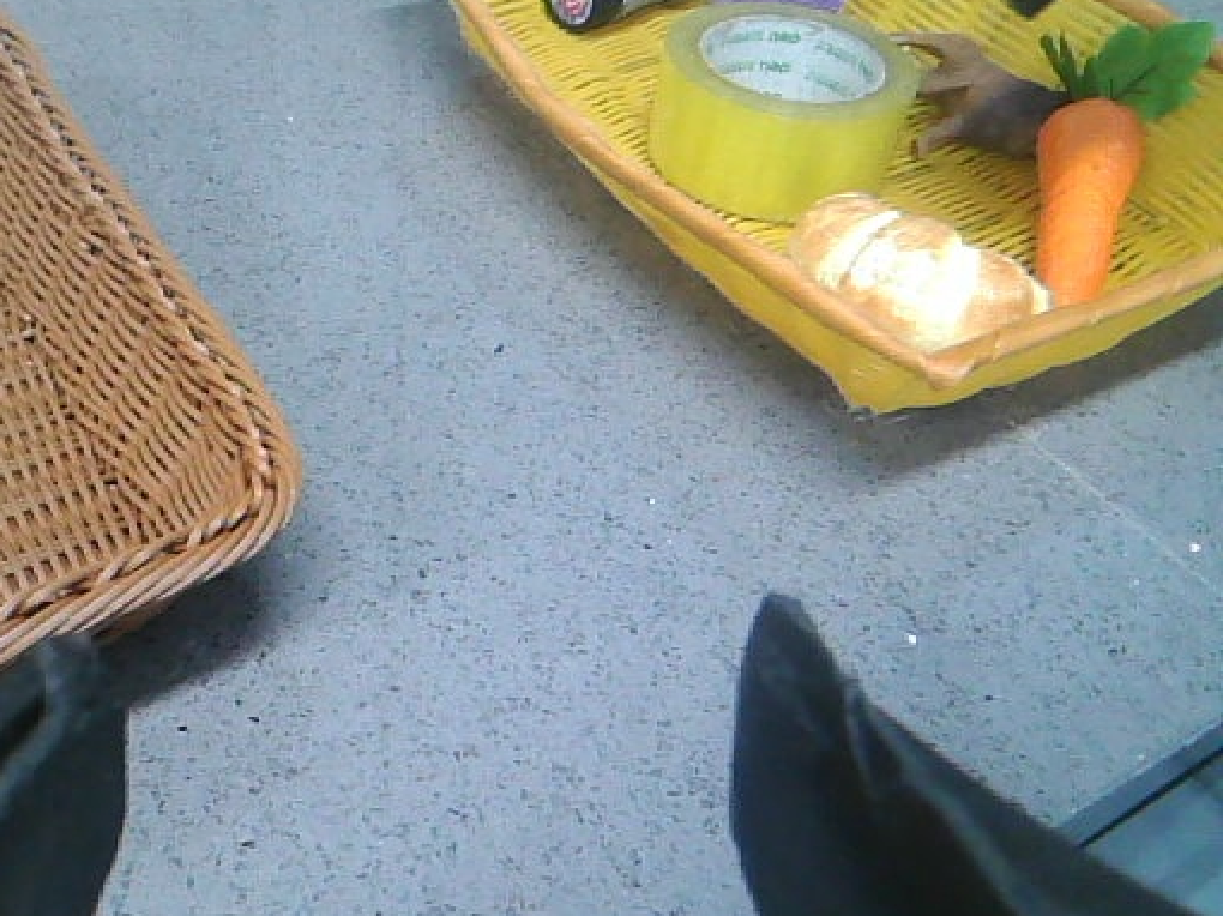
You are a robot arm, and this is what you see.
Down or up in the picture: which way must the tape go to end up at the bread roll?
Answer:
Down.
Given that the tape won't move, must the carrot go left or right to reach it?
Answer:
Left.
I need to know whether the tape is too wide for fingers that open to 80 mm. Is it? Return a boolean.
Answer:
True
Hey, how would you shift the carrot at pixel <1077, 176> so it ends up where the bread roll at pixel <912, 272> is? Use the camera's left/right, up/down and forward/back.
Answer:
Left: 98 mm; down: 52 mm; back: 79 mm.
